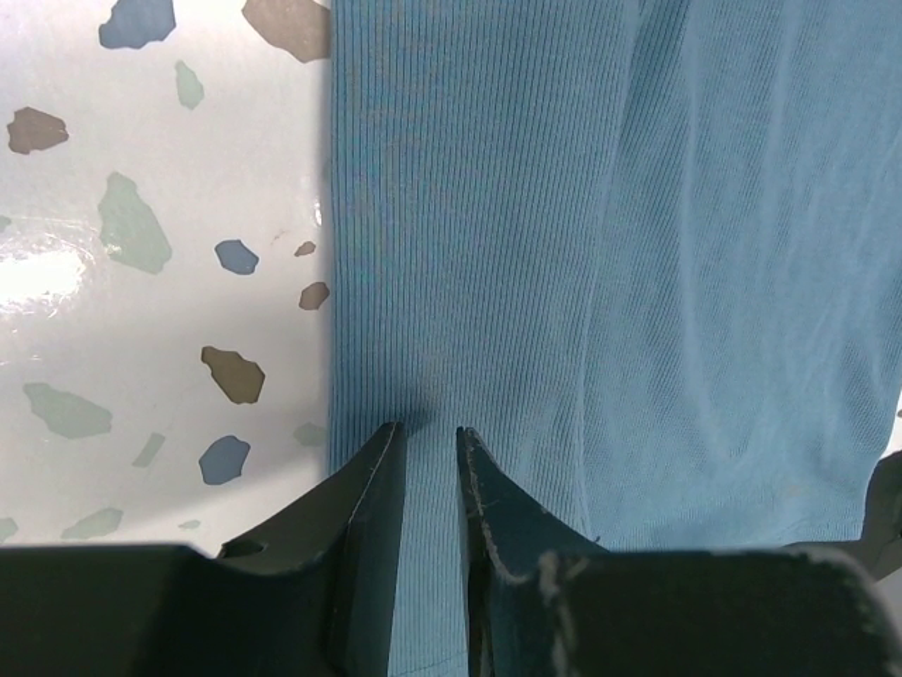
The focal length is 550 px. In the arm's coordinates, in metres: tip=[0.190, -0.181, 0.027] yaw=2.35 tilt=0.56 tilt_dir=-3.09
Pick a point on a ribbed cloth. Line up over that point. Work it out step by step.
Ribbed cloth: pixel (618, 215)
Going straight down, the gripper lands at: (403, 393)
Offset right in the image ≈ 0.073 m
Offset up in the image ≈ 0.049 m
Image right, in the arm's axes = (cos(yaw), sin(yaw)) = (cos(2.35), sin(2.35)) = (-0.703, 0.711)
Image up, in the arm's axes = (-sin(yaw), cos(yaw)) = (-0.711, -0.703)
Move = offset right · image right + offset up · image up = 0.073 · (-0.703, 0.711) + 0.049 · (-0.711, -0.703) = (-0.086, 0.017) m
New position = tip + move = (0.190, -0.181) + (-0.086, 0.017) = (0.104, -0.164) m
Distance to move = √((-0.086)² + 0.017²) = 0.088 m
Lined up to begin with (within 0.02 m)? 0.088 ≥ 0.02, so no
